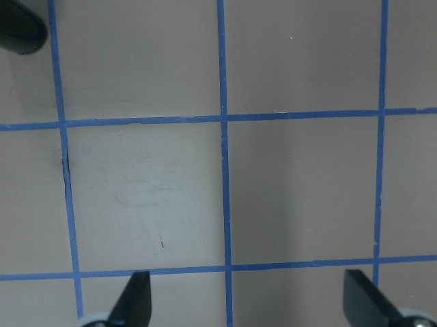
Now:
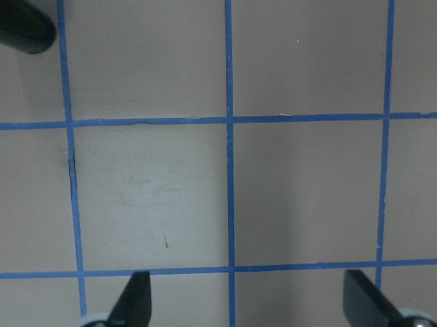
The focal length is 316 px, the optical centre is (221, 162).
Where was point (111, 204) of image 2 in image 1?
[106, 205]
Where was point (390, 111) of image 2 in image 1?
[385, 107]
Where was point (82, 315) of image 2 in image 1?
[79, 317]
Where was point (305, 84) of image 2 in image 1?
[299, 81]
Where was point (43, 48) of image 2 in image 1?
[34, 48]
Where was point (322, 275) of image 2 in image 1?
[319, 273]
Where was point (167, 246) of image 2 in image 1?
[163, 246]
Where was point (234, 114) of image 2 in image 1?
[228, 113]
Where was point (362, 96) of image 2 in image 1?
[356, 92]
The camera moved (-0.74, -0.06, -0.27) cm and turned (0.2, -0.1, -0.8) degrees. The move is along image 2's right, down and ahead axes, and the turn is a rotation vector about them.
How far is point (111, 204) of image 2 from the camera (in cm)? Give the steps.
Match in image 1: (106, 205)
Lens distortion: small
With the camera's turn undone = (106, 205) rotated by (-0.2, 0.1, 0.8) degrees = (106, 204)
Disparity in x = 106 - 111 = -5 px, too small to triangulate
Depth by eye ≈ 49.0 cm
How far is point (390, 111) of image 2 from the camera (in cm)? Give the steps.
Match in image 1: (385, 107)
Lens distortion: small
With the camera's turn undone = (385, 107) rotated by (-0.2, 0.1, 0.8) degrees = (386, 110)
Disparity in x = 386 - 390 = -4 px, too small to triangulate
Depth by eye ≈ 48.4 cm
